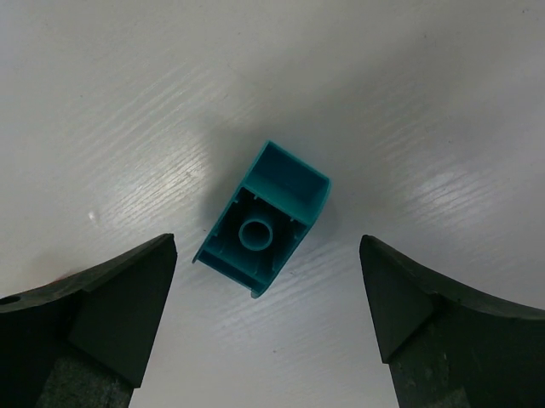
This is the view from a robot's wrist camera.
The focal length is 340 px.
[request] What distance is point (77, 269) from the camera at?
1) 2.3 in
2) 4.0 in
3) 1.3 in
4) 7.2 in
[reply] 4)
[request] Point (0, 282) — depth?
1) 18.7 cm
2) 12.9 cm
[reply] 1)
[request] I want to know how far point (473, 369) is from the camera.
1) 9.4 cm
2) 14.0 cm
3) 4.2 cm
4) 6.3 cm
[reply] 4)
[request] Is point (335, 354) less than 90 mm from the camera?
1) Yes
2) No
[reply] 2)
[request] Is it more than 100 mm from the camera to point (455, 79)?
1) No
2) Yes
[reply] 2)
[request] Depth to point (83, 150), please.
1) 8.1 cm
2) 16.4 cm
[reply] 2)
